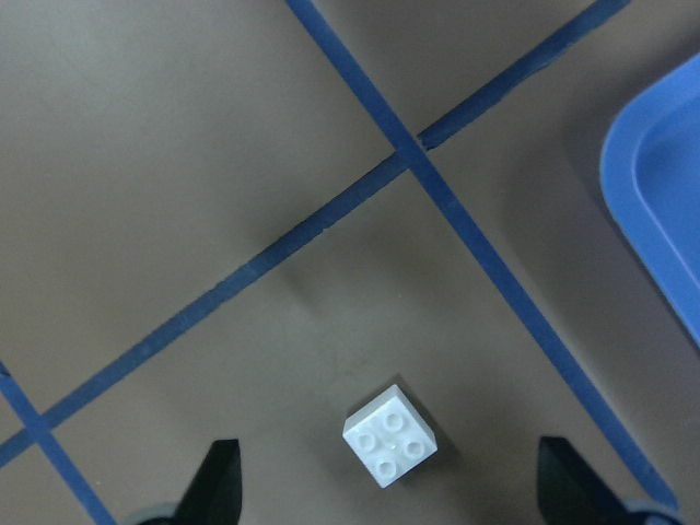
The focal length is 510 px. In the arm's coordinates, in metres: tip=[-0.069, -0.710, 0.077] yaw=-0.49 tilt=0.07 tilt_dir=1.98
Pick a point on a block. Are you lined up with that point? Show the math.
Block: pixel (391, 434)
Going straight down, the gripper lands at: (388, 374)
Gap right in the image ≈ 0.002 m
Gap up in the image ≈ -0.024 m
Image right, in the arm's axes = (cos(yaw), sin(yaw)) = (cos(-0.49), sin(-0.49)) = (0.882, -0.471)
Image up, in the arm's axes = (-sin(yaw), cos(yaw)) = (0.471, 0.882)
Move = gap right * image right + gap up * image up = 0.002 * (0.882, -0.471) + (-0.024) * (0.471, 0.882) = (-0.010, -0.022) m
New position = tip + move = (-0.069, -0.710) + (-0.010, -0.022) = (-0.079, -0.732) m
Distance to move = sqrt((-0.010)^2 + (-0.022)^2) = 0.024 m
Lined up (within 0.02 m)? 0.024 >= 0.02, so no
